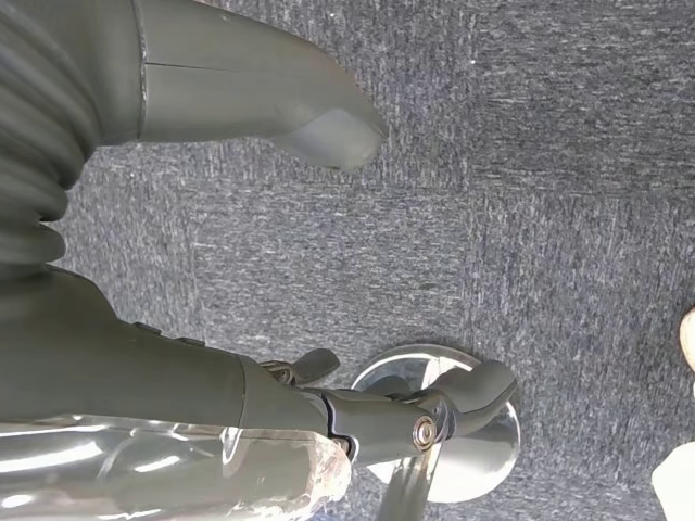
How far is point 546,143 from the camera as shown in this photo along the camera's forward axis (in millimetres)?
630

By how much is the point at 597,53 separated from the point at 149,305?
90.6 centimetres

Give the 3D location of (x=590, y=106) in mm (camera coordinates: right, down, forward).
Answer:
(323, -205, 597)

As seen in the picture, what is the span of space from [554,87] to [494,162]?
4.89 inches

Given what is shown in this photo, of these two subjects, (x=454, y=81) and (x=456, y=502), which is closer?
(x=454, y=81)

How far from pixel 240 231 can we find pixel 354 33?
0.38 meters

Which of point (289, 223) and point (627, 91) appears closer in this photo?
point (627, 91)

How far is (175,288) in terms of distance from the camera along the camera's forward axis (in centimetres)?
94.6

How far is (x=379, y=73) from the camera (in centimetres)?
67.6

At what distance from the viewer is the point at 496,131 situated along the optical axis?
25.48 inches

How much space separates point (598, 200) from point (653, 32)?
0.22 metres

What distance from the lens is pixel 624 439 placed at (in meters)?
0.73

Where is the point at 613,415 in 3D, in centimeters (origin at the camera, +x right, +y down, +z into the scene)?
(43.7, 25.5, 72.9)

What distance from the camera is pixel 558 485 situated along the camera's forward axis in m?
0.81

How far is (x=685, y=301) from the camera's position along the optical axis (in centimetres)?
63.3

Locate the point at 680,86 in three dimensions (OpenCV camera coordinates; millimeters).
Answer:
(419, -220, 554)

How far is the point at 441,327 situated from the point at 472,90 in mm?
377

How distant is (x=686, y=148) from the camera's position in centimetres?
57.3

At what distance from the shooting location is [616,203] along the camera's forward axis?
623 mm

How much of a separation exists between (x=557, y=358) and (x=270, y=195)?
545 mm
